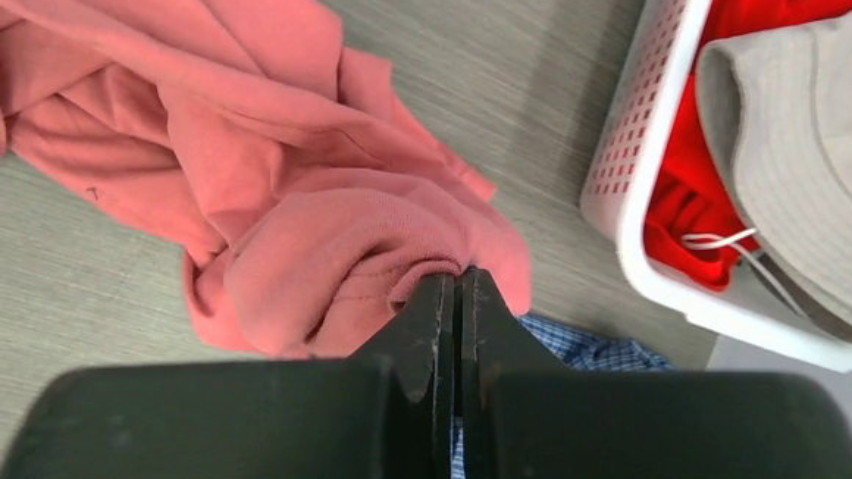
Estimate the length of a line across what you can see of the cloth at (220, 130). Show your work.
Actual size ≈ 13.7 cm
Edge pixels: (134, 225), (330, 12)
Size in the image = sqrt((330 - 134)^2 + (225 - 12)^2) = 289 px
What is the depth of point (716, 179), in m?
0.33
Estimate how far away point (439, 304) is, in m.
0.11
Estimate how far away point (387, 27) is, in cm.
33.0
